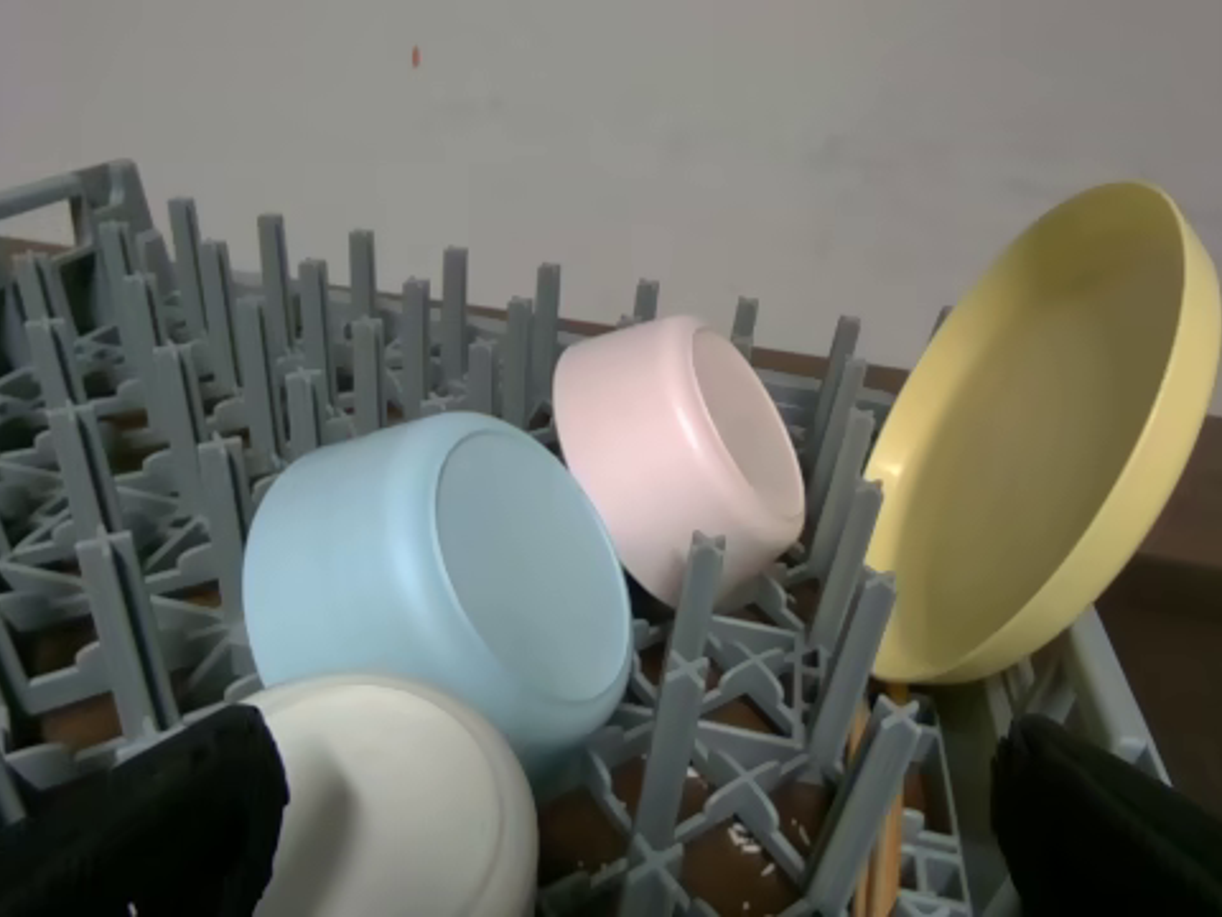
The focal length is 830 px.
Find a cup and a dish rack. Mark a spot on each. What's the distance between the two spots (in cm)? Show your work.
Cup: at (678, 454), depth: about 27.5 cm
Dish rack: at (67, 416), depth: about 26.5 cm
Offset across the image: about 19.8 cm
Depth offset = 27.5 - 26.5 = 1.0 cm
Total distance = sqrt(offset across the image^2 + depth offset^2) = sqrt(19.8^2 + 1.0^2) = 19.8 cm
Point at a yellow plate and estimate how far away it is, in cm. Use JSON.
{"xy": [1052, 403], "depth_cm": 29.8}
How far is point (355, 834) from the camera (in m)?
0.12
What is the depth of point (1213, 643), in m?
0.38
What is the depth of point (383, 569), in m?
0.19
